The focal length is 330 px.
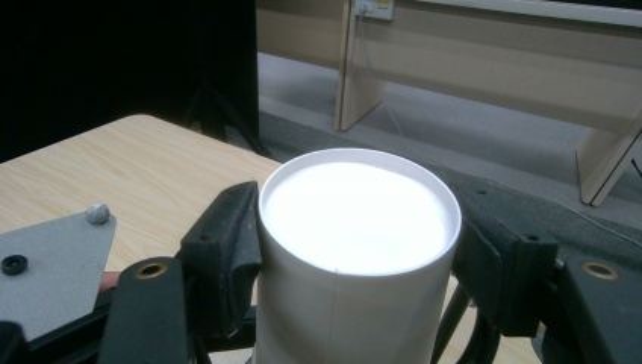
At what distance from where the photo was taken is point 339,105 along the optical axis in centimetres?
165.7

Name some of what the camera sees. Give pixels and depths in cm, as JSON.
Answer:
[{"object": "upside-down top cup", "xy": [361, 220], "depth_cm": 8.3}]

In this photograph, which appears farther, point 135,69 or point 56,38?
point 135,69

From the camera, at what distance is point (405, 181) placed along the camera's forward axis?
0.318ft

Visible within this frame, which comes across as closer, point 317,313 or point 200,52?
point 317,313

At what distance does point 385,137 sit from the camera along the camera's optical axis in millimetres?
1701

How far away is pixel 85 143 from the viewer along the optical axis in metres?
0.388

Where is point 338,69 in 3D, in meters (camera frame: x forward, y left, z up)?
(1.583, -0.086, 0.543)

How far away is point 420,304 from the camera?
75mm

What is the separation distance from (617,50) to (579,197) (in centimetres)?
59.9

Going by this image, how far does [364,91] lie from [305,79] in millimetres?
666

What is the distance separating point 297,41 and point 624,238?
5.153 feet

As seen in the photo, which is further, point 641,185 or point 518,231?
point 641,185

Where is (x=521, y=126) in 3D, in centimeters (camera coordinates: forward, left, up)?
(188.4, -115.7, 31.8)

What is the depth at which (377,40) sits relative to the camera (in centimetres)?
143.4

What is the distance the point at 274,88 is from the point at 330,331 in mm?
2154

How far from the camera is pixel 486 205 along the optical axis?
0.080m

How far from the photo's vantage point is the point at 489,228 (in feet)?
0.245
